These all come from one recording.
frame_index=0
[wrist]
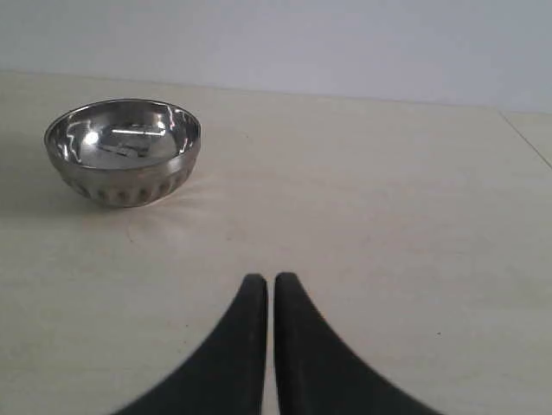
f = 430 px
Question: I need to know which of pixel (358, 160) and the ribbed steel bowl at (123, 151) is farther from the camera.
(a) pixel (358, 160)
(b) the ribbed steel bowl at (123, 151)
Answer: (a)

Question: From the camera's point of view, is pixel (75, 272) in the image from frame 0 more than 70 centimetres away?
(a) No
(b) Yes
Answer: (a)

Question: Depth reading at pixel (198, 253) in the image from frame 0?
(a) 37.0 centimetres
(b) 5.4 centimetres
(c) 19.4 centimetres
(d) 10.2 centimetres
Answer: (a)

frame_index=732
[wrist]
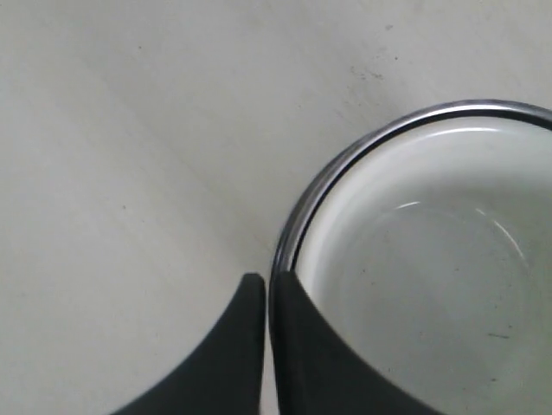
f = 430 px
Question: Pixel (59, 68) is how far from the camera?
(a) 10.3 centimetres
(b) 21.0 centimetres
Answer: (b)

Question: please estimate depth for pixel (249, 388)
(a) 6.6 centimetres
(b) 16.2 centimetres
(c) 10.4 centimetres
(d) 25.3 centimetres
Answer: (a)

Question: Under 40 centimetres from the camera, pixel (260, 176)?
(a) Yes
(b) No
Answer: (a)

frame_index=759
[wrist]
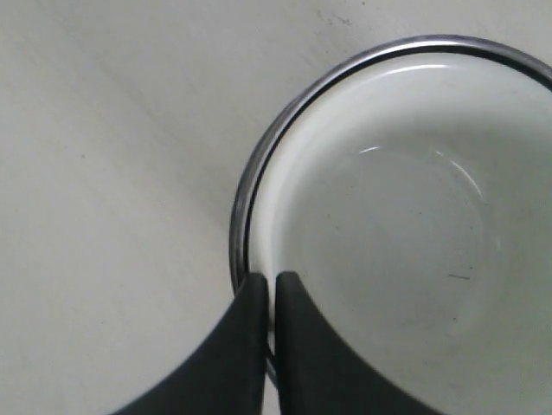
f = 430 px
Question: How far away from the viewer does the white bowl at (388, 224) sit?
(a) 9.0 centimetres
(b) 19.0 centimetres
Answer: (b)

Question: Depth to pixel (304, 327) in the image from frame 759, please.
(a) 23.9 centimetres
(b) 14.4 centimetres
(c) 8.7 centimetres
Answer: (c)

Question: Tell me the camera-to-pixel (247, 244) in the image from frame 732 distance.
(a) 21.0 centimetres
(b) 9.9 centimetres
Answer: (a)

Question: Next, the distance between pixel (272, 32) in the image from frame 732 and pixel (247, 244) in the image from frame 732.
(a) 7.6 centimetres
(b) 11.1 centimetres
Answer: (b)

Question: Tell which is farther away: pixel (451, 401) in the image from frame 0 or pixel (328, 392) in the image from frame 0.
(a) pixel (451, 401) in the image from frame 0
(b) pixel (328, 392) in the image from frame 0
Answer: (a)

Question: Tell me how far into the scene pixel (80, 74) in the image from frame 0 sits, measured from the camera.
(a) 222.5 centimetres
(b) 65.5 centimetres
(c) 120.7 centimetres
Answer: (b)

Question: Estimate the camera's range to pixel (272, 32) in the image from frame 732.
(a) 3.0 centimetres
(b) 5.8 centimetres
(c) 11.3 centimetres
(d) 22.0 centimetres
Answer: (d)

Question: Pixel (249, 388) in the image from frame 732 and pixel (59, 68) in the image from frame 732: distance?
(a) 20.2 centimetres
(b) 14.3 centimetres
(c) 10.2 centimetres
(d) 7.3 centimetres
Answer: (a)

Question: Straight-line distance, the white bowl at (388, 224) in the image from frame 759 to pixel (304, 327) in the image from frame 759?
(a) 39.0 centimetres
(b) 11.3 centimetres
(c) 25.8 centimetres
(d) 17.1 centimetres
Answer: (b)

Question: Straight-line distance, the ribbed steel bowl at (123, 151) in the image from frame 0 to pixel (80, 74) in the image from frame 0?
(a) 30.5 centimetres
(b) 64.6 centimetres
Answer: (a)

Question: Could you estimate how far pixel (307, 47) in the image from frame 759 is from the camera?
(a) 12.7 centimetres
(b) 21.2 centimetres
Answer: (b)

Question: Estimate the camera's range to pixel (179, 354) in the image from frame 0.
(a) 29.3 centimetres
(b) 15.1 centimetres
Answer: (a)

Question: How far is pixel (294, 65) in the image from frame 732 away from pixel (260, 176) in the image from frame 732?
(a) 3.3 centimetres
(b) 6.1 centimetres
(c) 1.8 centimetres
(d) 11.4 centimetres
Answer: (b)

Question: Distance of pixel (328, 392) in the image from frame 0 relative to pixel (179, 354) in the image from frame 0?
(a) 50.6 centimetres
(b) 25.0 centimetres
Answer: (b)

